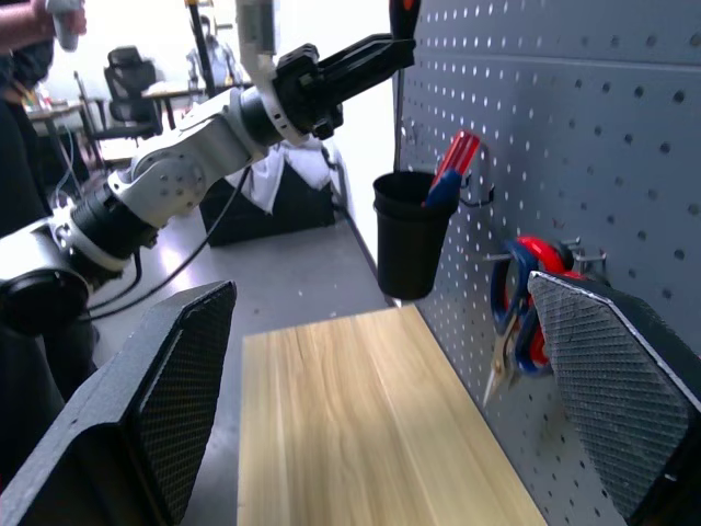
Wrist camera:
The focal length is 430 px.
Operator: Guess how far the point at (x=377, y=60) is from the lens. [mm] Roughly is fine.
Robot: 306
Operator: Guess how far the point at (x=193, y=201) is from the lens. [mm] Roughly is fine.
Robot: 343
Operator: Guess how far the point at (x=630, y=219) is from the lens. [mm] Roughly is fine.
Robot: 241
